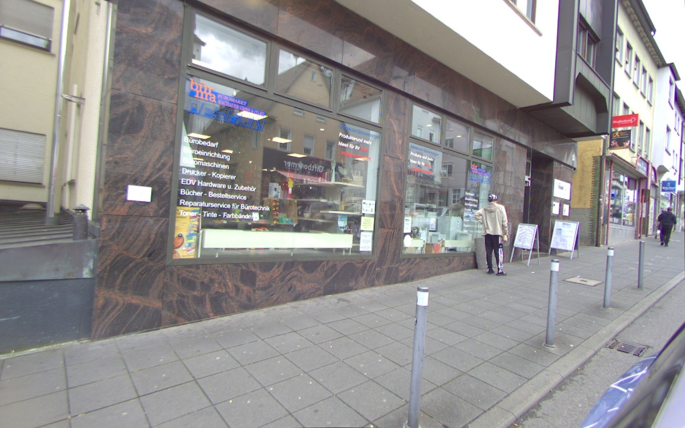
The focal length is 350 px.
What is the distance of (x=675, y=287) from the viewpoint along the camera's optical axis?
23.6 ft

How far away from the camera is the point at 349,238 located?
18.8ft

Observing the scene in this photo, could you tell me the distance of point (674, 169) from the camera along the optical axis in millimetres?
25075

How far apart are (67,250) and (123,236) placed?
0.48 metres

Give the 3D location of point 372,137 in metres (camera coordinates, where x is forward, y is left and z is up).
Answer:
(6.26, -0.61, 1.23)

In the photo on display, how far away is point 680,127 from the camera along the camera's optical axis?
25.9m

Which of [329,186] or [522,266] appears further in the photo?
[522,266]

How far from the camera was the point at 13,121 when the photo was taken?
1062cm

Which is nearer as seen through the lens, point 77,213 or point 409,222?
point 77,213

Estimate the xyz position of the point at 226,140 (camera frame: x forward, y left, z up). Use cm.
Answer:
(680, 213, 129)

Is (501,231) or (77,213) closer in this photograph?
(77,213)

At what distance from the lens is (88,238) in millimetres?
3512

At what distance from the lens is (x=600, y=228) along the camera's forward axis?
1407cm

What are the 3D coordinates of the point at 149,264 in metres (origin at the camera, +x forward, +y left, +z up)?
(3.77, 2.00, -0.55)

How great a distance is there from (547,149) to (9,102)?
1597cm

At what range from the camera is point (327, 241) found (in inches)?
214

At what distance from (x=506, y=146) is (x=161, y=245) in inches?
318

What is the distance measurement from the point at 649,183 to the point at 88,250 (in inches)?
946

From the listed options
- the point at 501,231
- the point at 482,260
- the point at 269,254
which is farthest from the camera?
the point at 482,260

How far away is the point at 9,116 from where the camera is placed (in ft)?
34.6

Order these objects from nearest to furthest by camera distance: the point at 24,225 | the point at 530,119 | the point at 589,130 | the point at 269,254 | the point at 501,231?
the point at 269,254 < the point at 24,225 < the point at 501,231 < the point at 530,119 < the point at 589,130

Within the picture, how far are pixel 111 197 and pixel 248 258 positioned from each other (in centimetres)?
160

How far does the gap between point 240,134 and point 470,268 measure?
5.58 metres
